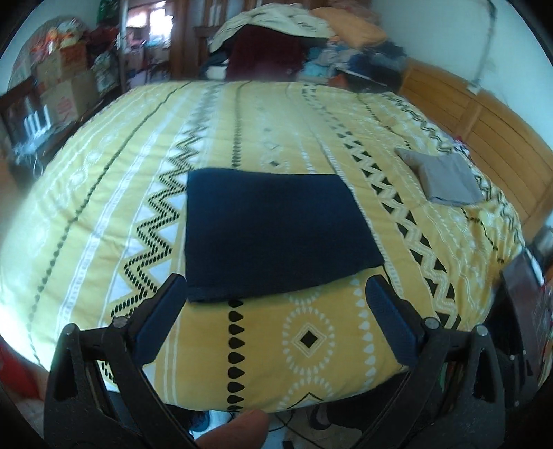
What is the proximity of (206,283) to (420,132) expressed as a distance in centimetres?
108.7

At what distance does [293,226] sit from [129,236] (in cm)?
27.0

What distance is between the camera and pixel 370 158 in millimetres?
641

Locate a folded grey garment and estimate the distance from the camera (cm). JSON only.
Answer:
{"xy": [446, 176], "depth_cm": 61.0}

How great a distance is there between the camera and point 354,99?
3.761 ft

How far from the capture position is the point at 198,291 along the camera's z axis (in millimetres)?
230

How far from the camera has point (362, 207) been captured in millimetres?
458

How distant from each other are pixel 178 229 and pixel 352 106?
116.6 cm

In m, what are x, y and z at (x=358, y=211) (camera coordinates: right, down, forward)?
(0.156, -0.014, 0.367)

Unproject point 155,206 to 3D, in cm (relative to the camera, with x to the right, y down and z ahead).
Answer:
(-21.6, -2.3, 34.2)

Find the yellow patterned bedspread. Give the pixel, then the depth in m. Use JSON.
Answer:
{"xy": [311, 131], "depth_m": 0.694}

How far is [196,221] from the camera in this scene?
11.69 inches

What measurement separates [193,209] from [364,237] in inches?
10.95

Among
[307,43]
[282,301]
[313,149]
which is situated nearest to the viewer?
[282,301]

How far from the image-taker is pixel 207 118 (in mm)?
631

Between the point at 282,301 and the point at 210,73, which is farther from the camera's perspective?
the point at 210,73

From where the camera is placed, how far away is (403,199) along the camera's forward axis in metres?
0.511

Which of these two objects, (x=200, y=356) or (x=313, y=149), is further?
(x=313, y=149)

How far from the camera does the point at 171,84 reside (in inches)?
37.44

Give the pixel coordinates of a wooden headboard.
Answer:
(484, 114)
